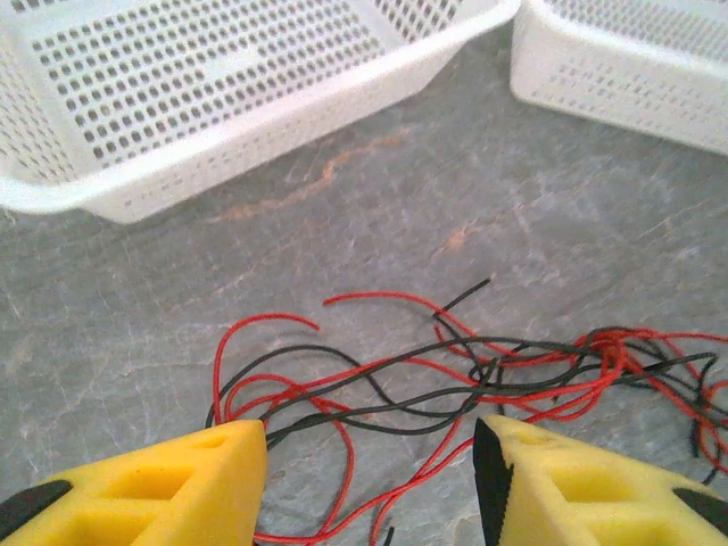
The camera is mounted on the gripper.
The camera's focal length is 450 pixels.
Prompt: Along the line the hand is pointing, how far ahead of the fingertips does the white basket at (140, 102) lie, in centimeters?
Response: 28.9 centimetres

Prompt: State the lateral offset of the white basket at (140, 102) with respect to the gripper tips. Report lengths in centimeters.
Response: 17.2 centimetres to the left

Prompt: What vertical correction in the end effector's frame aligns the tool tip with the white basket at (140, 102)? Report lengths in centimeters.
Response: 4.2 centimetres up

